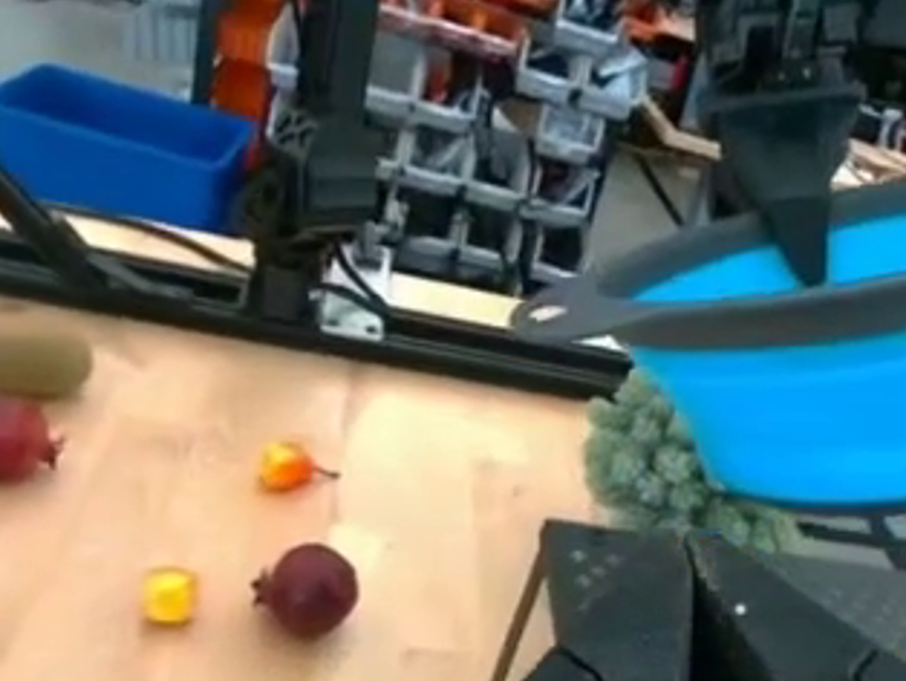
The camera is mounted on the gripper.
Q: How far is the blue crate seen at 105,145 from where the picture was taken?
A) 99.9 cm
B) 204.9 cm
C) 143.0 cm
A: B
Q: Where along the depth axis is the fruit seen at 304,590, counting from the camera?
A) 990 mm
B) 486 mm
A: B
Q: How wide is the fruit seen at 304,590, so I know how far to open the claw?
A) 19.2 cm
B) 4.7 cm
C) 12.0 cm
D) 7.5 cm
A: B
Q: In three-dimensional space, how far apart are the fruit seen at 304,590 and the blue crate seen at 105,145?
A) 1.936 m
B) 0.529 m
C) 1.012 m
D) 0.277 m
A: A
